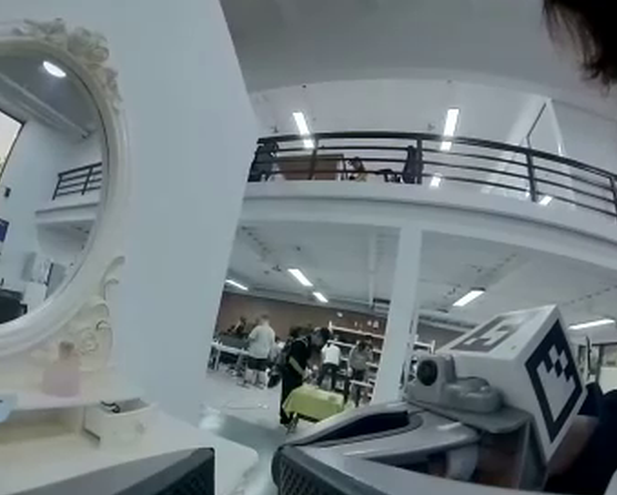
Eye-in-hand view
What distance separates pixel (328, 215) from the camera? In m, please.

3.07 m.

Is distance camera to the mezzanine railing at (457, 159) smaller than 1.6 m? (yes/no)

no

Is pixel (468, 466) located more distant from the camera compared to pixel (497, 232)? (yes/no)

no

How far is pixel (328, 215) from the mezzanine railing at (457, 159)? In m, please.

Straight line: 1.84 m.

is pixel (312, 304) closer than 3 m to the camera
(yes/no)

no

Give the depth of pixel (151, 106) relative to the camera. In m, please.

I'd estimate 0.66 m.

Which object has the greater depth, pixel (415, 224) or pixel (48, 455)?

That would be pixel (415, 224).

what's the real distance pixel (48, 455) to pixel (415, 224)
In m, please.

Roughly 2.98 m in a straight line.

